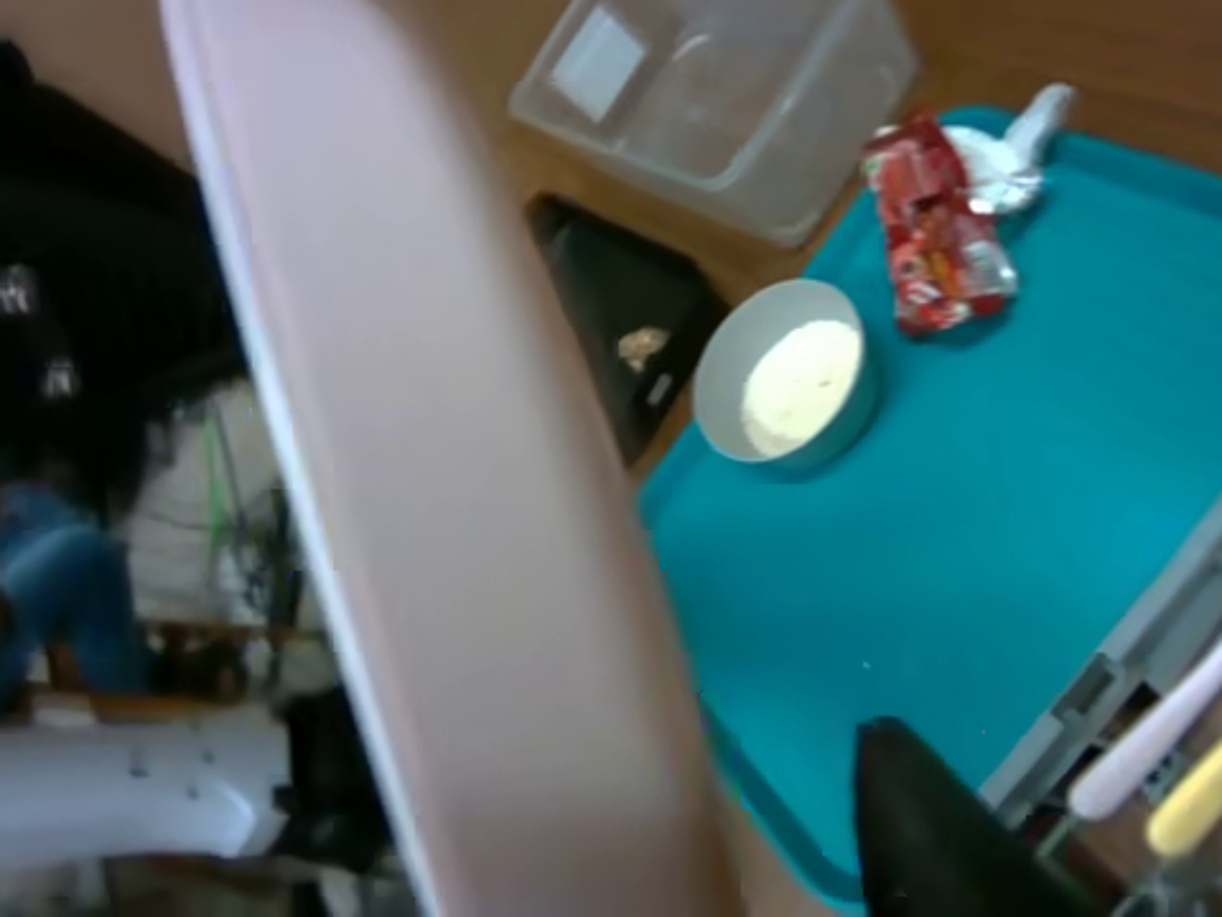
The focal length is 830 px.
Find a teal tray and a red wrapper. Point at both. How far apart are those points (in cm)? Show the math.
Teal tray: at (907, 584), depth ≈ 45.2 cm
Red wrapper: at (953, 276), depth ≈ 46.0 cm
Offset in the image plane ≈ 17.2 cm
Depth offset = 46.0 - 45.2 = 0.8 cm
Straight-line distance = √(offset in the image plane² + depth offset²) = √(17.2² + 0.8²) = 17.2 cm
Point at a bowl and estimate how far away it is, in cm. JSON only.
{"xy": [787, 306], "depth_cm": 53.5}
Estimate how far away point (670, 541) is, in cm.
56.2
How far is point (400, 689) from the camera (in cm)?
6.2
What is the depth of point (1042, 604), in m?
0.407
